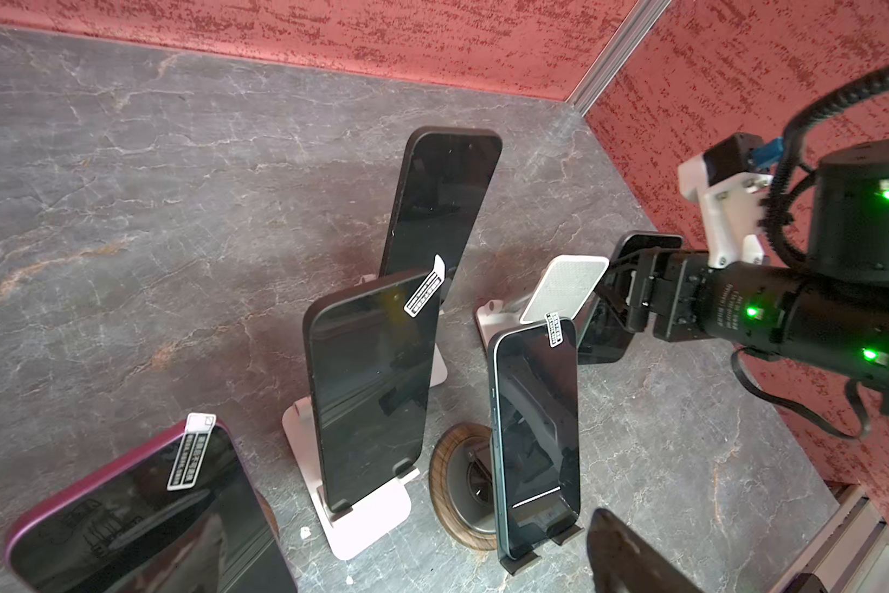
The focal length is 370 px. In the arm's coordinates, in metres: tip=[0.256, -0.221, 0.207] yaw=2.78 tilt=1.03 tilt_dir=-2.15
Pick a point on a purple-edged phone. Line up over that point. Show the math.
Purple-edged phone: pixel (143, 536)
Spot straight below the gripper: (308, 546)
Gap right in the image ≈ -0.076 m
Gap up in the image ≈ 0.002 m
Image right, in the arm's axes = (cos(yaw), sin(yaw)) = (cos(2.78), sin(2.78)) = (-0.935, 0.354)
Image up, in the arm's axes = (-sin(yaw), cos(yaw)) = (-0.354, -0.935)
Move = gap right * image right + gap up * image up = -0.076 * (-0.935, 0.354) + 0.002 * (-0.354, -0.935) = (0.070, -0.029) m
Target = tip + move = (0.256, -0.221) + (0.070, -0.029) = (0.326, -0.250) m
Length of the move = sqrt(0.070^2 + (-0.029)^2) = 0.076 m
Lined up to begin with (within 0.02 m)? 0.076 >= 0.02, so no
